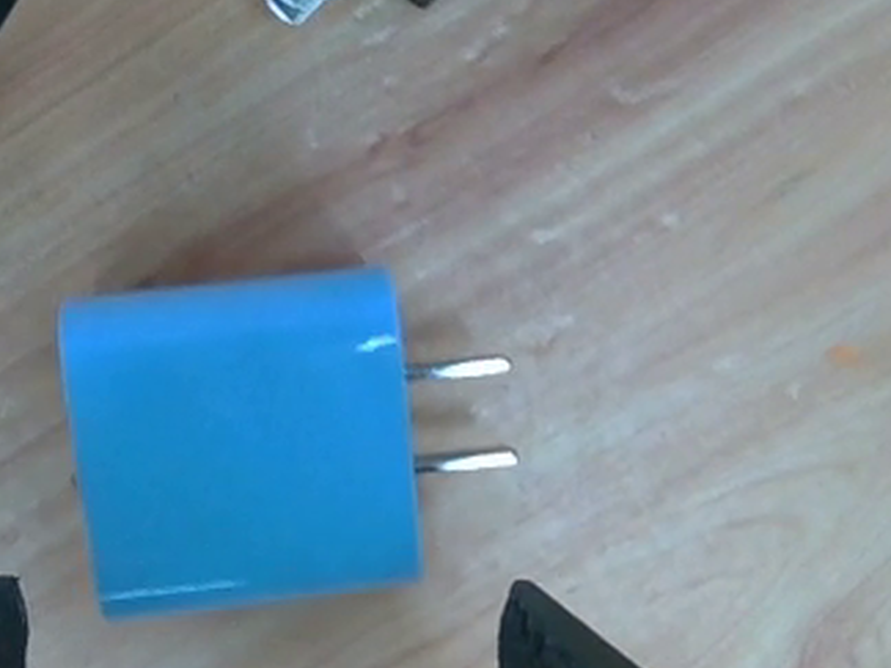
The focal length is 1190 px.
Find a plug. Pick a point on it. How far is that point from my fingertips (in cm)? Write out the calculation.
Where the fingertips would meet: at (260, 610), depth ≈ 14.9 cm
Plug: at (248, 463), depth ≈ 14.6 cm
Ahead = object depth - fingertip depth = 14.6 - 14.9 = -0.3 cm
Right of the fingertips ≈ -0.1 cm
Down from the fingertips ≈ -1.8 cm
Total distance = √(ahead² + right² + down²) = √((-0.3)² + (-0.1)² + (-1.8)²) = 1.8 cm
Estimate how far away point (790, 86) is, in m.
0.17
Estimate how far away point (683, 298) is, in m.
0.17
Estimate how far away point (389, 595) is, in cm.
18.0
